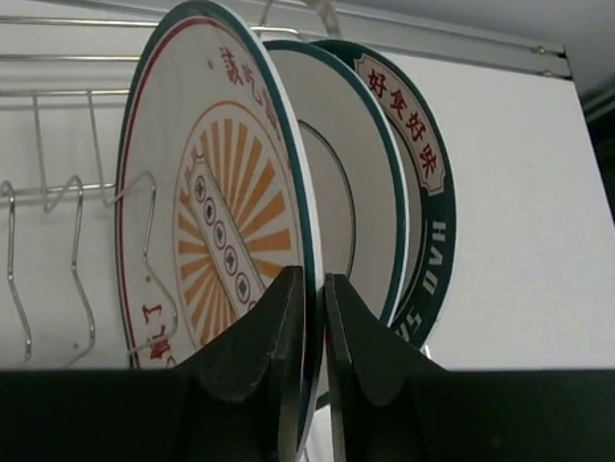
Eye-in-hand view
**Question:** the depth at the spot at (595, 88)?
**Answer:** 0.706m.

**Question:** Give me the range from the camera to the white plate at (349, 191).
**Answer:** 0.227m.

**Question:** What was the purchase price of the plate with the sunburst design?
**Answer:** The purchase price of that plate cannot be determined from the photo.

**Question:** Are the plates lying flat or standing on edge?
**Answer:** The plates are standing on edge.

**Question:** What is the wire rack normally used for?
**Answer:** Holding and drying dishes

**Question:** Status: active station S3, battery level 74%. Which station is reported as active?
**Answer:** The active station is reported as S3.

